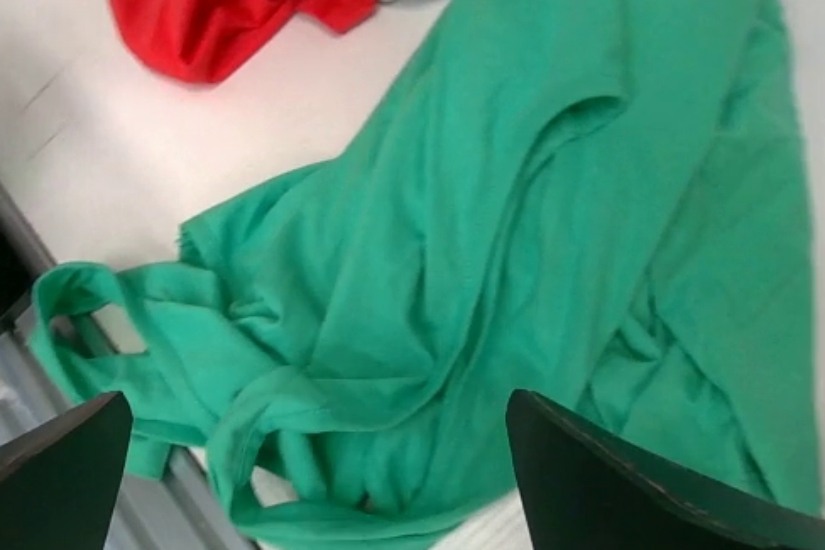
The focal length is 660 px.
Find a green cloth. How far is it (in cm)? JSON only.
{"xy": [565, 210], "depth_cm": 27.9}
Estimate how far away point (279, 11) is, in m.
0.401
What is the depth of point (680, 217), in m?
0.277
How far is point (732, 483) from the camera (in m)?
0.254
